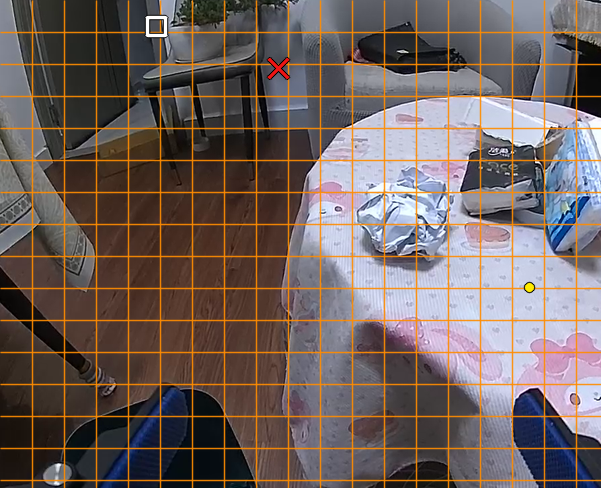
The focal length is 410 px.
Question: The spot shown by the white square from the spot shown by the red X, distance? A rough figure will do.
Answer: 610mm.

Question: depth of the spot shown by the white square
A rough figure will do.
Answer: 1603mm.

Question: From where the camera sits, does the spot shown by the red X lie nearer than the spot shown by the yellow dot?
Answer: Nope.

